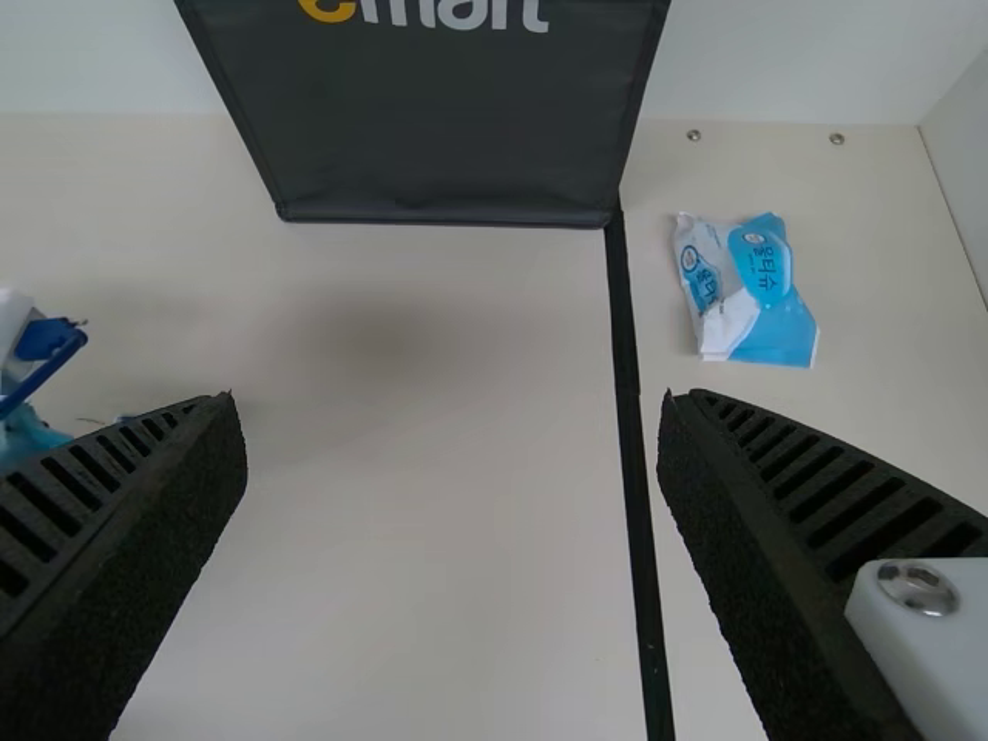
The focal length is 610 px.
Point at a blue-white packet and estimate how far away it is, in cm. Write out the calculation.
Position in the image: (749, 315)
Edge pixels: (689, 305), (792, 278)
Apparent span = sqrt((792 - 689)^2 + (305 - 278)^2) = 106 px
Physical span: about 7.8 cm
Distance = focal length * physical span / apparent span = 610 * 7.8 / 106 = 44.9 cm
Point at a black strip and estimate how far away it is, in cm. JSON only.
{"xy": [646, 625], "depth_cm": 40.0}
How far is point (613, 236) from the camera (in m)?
0.538
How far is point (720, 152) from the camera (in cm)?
58.2
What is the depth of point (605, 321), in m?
0.500
